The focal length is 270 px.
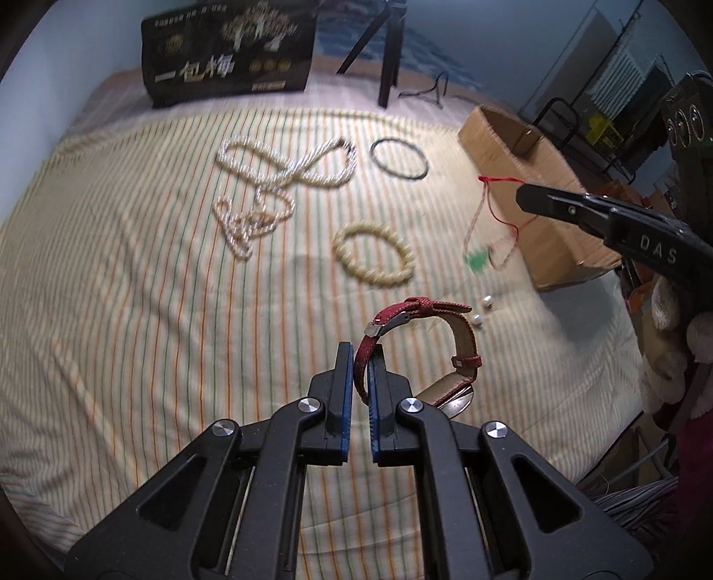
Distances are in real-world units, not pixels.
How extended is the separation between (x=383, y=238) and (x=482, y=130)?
0.695 feet

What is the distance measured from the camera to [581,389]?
213mm

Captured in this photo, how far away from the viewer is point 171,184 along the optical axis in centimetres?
20.1

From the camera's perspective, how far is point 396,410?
7.4 cm

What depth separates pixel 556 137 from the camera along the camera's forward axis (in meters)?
1.663

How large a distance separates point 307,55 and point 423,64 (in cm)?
51.2

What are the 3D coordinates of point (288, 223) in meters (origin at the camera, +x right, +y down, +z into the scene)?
(-0.056, -0.047, 0.214)

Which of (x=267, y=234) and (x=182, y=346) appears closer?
(x=182, y=346)

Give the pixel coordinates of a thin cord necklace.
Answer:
(490,227)

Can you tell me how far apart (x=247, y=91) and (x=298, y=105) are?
82mm

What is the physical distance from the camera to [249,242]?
198 millimetres

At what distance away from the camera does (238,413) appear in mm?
146

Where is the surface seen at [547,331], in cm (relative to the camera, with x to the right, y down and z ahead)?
(19.7, 5.1, 23.2)

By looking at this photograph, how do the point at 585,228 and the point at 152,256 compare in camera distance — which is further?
the point at 152,256

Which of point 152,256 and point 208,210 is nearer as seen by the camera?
point 152,256

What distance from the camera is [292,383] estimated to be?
0.537ft

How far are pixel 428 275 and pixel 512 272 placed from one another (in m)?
0.106

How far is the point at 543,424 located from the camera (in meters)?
0.186

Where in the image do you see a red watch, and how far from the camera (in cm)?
(427, 338), 19.9 cm
